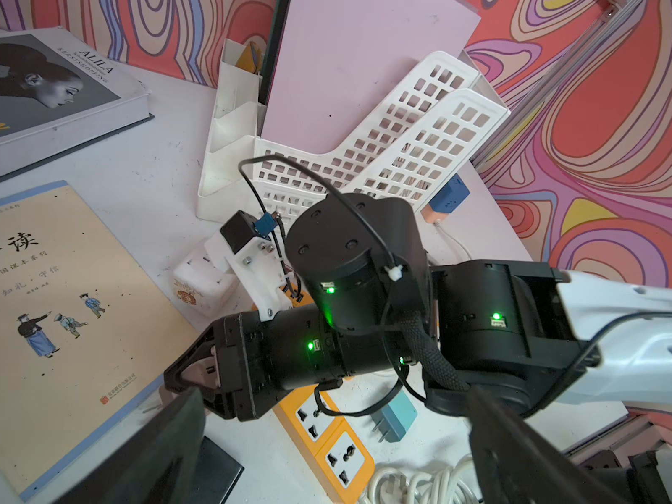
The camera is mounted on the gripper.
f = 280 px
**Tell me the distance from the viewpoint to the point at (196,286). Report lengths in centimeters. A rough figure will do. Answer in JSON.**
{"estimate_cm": 29}

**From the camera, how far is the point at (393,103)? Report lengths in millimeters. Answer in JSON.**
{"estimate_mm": 376}

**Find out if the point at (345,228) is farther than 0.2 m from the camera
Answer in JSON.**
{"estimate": false}

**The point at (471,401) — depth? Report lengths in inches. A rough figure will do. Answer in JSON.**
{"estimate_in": 4}

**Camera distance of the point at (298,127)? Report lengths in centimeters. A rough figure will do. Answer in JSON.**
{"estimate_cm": 40}

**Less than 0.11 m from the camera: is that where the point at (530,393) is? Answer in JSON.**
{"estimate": false}

